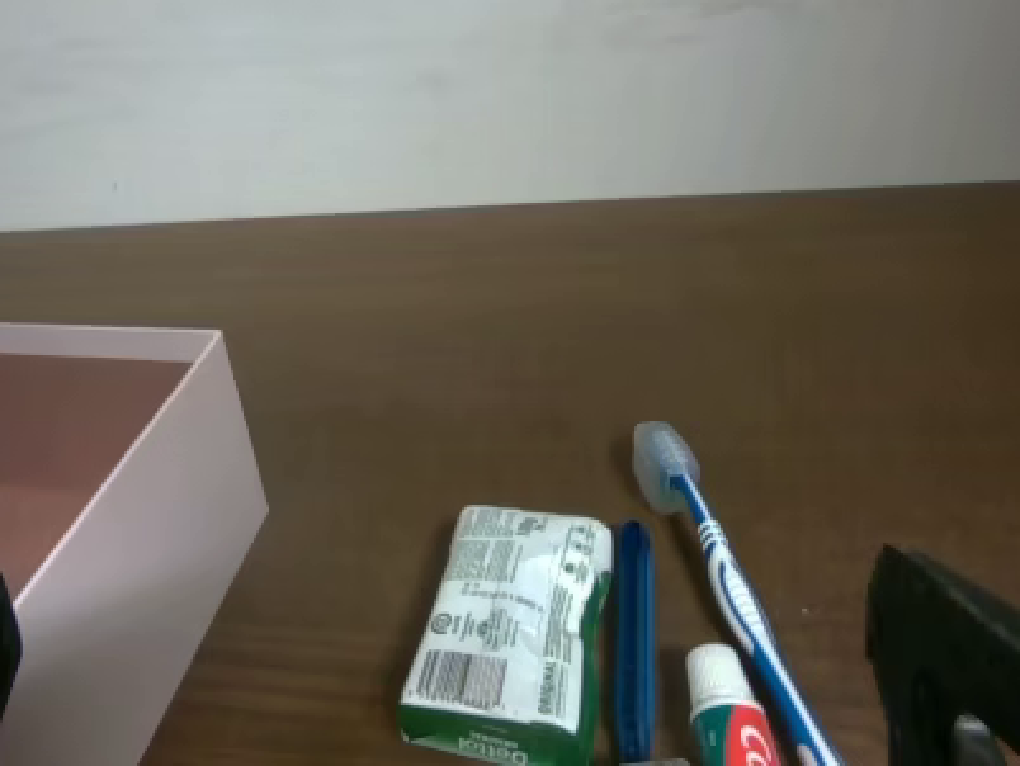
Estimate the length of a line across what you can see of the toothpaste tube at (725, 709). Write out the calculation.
Actual size ≈ 1.9 cm
Edge pixels: (690, 721), (755, 700)
Size in pixels = √((755 − 690)² + (721 − 700)²) = 68 px
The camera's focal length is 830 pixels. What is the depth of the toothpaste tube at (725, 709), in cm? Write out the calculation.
Distance = focal length × actual size / size in pixels = 830 × 1.9 / 68 = 23.2 cm
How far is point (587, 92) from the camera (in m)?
0.575
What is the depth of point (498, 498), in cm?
35.0
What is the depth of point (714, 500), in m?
0.335
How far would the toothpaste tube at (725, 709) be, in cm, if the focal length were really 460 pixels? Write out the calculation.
Distance = focal length × actual size / size in pixels = 460 × 1.9 / 68 = 12.9 cm
